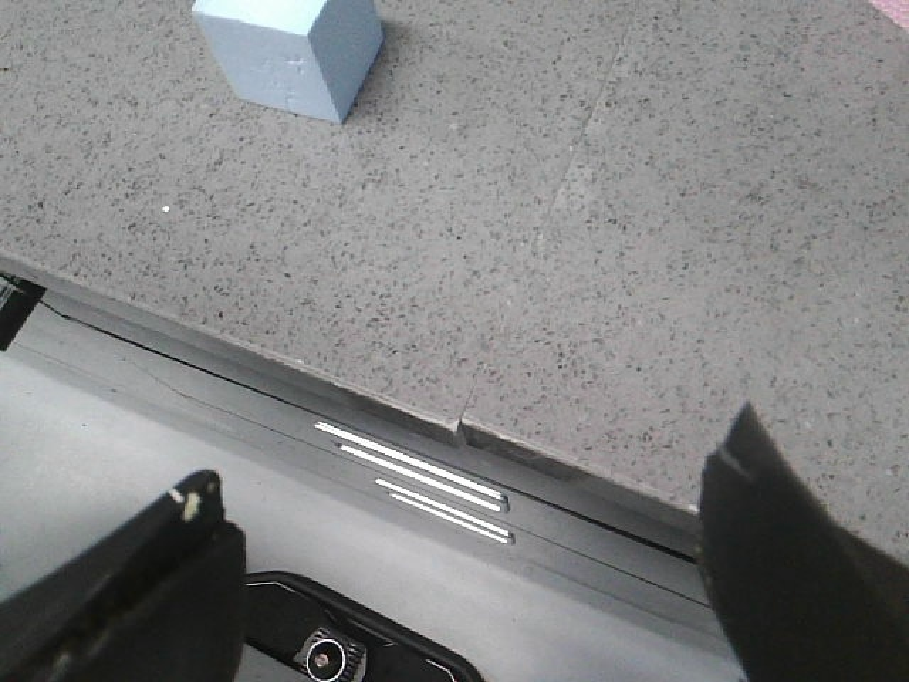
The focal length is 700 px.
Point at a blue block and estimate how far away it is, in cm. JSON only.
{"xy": [287, 49], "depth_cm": 31.5}
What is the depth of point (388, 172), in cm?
34.2
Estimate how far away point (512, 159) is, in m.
0.339
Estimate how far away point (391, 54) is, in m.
0.371
